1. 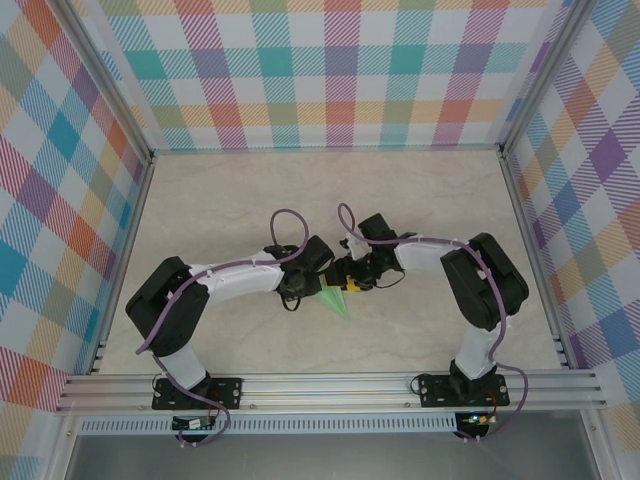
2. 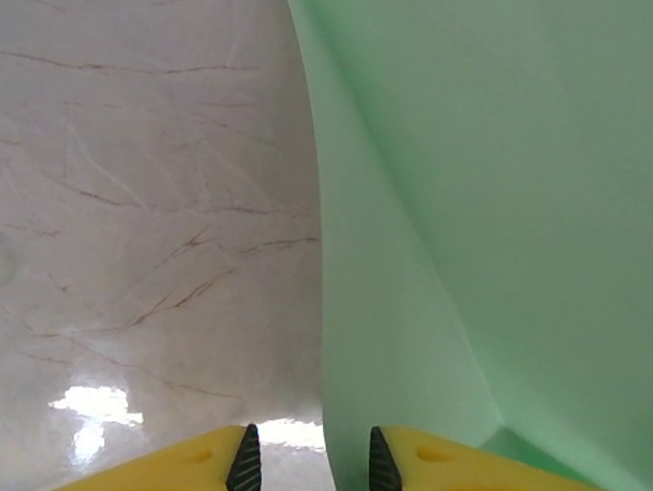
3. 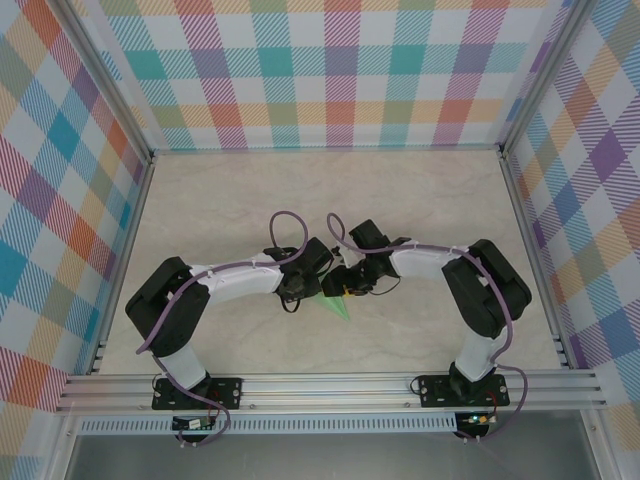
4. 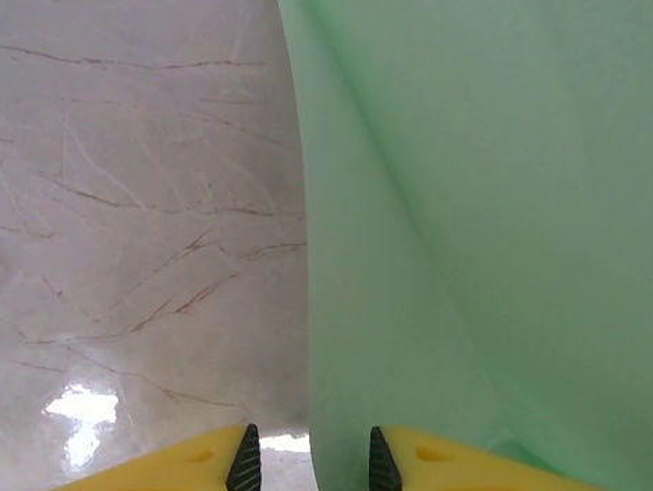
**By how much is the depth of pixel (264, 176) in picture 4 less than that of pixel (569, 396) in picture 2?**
2.1 centimeters

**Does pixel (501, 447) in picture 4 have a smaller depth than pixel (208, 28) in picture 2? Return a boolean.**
false

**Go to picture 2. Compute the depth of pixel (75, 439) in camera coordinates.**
approx. 10.7 centimeters

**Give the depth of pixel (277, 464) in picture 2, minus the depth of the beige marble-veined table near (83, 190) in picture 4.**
2.1 centimeters

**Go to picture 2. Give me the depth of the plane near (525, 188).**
approx. 11.0 centimeters

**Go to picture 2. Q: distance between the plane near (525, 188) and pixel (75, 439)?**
approx. 10.3 centimeters

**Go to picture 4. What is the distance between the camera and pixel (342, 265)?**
approx. 10.3 centimeters

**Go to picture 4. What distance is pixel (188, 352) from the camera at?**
approx. 10.3 centimeters

